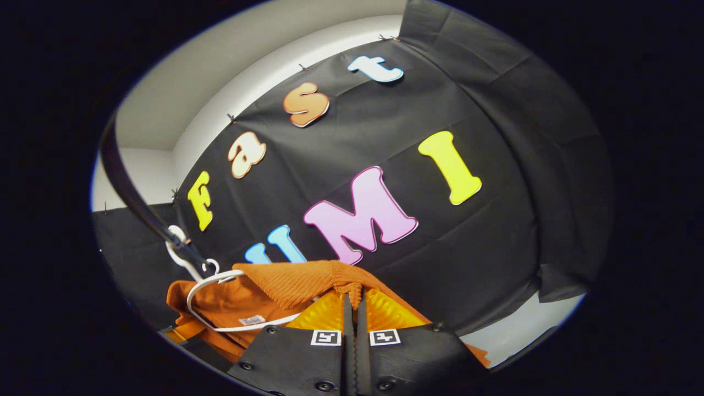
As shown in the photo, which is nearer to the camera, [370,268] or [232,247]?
[370,268]

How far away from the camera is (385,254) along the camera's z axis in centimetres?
60.1

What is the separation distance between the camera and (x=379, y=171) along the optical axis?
612 mm

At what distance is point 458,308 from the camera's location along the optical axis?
0.565 meters

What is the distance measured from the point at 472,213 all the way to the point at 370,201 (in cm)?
39.6

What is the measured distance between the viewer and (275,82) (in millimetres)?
789

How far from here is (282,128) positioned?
0.700m

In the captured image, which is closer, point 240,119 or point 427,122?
point 427,122

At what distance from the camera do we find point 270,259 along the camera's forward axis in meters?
0.692

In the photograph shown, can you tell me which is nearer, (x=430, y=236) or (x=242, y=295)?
(x=242, y=295)

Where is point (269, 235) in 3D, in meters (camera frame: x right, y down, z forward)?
(-0.373, 0.163, 0.693)

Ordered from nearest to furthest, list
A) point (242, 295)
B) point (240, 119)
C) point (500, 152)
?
1. point (242, 295)
2. point (500, 152)
3. point (240, 119)

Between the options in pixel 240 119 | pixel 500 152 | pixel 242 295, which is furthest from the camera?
pixel 240 119

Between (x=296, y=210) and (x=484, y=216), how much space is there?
0.753 meters

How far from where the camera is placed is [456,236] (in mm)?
565

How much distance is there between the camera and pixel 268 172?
0.701m

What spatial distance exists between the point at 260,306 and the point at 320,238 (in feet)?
1.605

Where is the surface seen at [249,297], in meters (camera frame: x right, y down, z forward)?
(-0.135, 0.139, 0.165)

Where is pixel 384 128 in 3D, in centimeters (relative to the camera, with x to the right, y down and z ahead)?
(11.7, -32.2, 61.9)

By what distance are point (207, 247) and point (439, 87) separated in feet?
5.187

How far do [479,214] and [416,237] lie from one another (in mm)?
283

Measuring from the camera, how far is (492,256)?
544 mm

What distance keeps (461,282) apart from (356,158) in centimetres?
72.4
